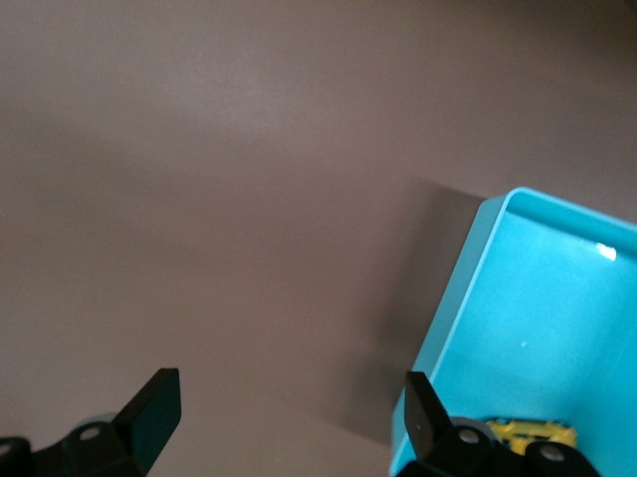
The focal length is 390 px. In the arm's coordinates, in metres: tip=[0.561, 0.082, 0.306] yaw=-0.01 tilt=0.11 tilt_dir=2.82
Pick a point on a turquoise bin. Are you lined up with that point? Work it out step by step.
Turquoise bin: at (531, 338)
Going straight down, the gripper lands at: (336, 267)
Error right in the picture ≈ 0.234 m
Error up in the picture ≈ -0.086 m
Picture right, in the arm's axes = (cos(yaw), sin(yaw)) = (cos(-0.01), sin(-0.01)) = (1.000, -0.010)
Picture up, in the arm's axes = (-sin(yaw), cos(yaw)) = (0.010, 1.000)
Move = error right × picture right + error up × picture up = 0.234 × (1.000, -0.010) + (-0.086) × (0.010, 1.000) = (0.233, -0.088) m
Goal = tip + move = (0.561, 0.082) + (0.233, -0.088) = (0.794, -0.006) m
Distance to move = √(0.233² + (-0.088)²) = 0.249 m
Lined up (within 0.02 m)? 0.249 ≥ 0.02, so no
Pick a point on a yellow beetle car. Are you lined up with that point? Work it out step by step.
Yellow beetle car: at (516, 432)
Going straight down, the gripper lands at: (336, 267)
Error right in the picture ≈ 0.216 m
Error up in the picture ≈ -0.200 m
Picture right, in the arm's axes = (cos(yaw), sin(yaw)) = (cos(-0.01), sin(-0.01)) = (1.000, -0.010)
Picture up, in the arm's axes = (-sin(yaw), cos(yaw)) = (0.010, 1.000)
Move = error right × picture right + error up × picture up = 0.216 × (1.000, -0.010) + (-0.200) × (0.010, 1.000) = (0.214, -0.202) m
Goal = tip + move = (0.561, 0.082) + (0.214, -0.202) = (0.775, -0.120) m
Distance to move = √(0.214² + (-0.202)²) = 0.294 m
Lined up (within 0.02 m)? 0.294 ≥ 0.02, so no
